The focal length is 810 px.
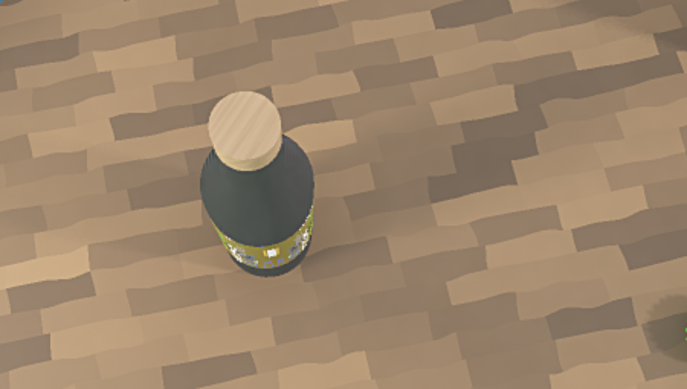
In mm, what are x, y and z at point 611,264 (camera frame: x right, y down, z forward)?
(177, 46, 564)

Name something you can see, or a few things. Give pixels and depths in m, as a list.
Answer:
- bottle (257, 186): 0.372 m

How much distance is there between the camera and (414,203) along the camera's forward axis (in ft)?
1.863

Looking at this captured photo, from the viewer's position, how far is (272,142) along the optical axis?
1.091 ft

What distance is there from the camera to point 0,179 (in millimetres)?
557

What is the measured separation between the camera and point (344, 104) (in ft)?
1.913

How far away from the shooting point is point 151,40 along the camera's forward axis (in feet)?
1.929

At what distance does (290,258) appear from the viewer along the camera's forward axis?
0.506 m

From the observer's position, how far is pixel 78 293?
1.776 ft

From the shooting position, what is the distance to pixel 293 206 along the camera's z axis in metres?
0.408
